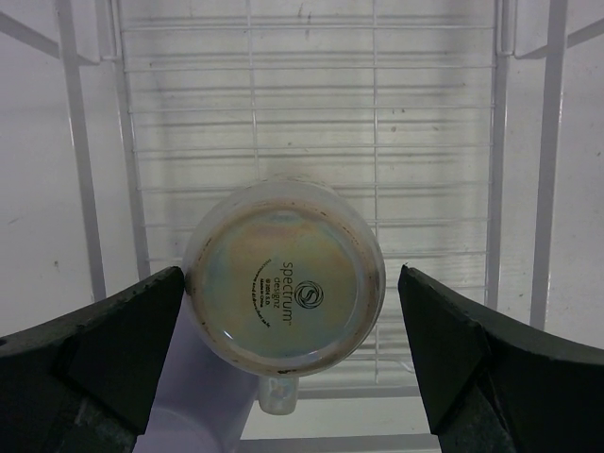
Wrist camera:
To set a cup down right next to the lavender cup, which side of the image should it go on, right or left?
left
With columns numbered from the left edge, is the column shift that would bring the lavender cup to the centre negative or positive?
positive
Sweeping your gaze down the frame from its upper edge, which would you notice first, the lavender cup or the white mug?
the white mug
